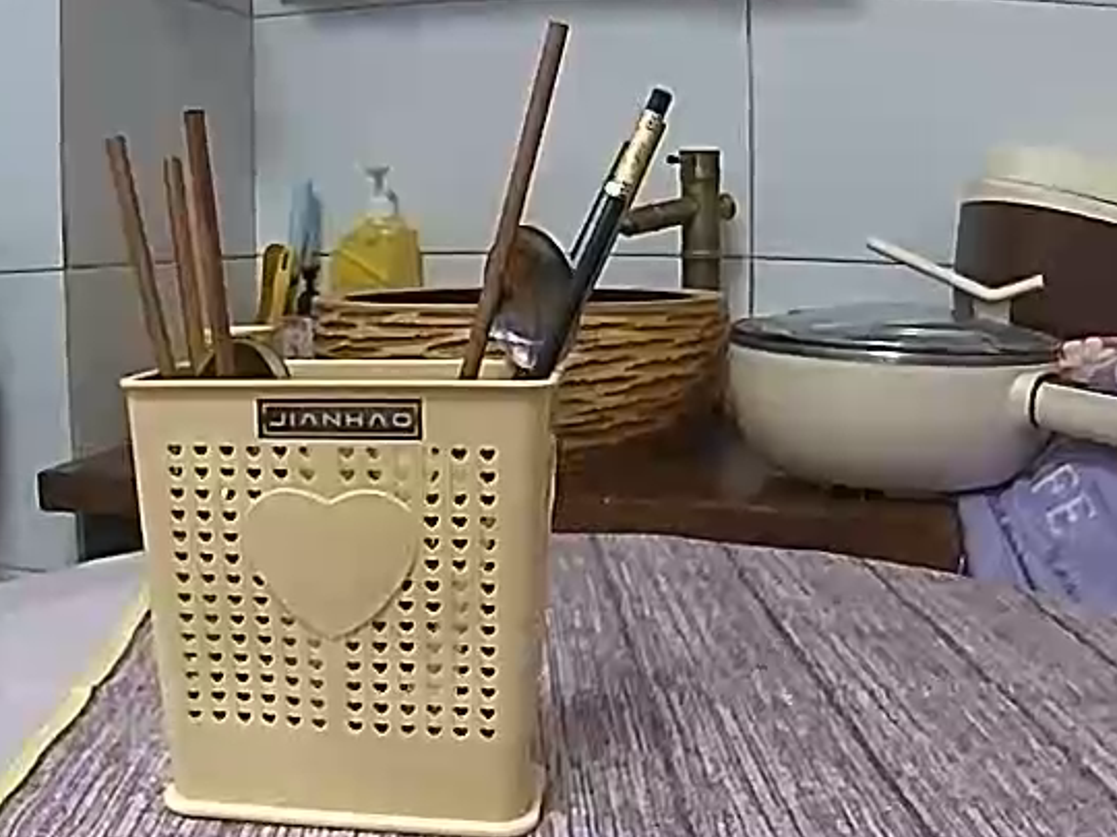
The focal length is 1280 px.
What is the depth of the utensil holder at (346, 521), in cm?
42.8
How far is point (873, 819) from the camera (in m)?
0.413
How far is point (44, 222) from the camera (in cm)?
116.1
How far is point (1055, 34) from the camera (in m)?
1.162
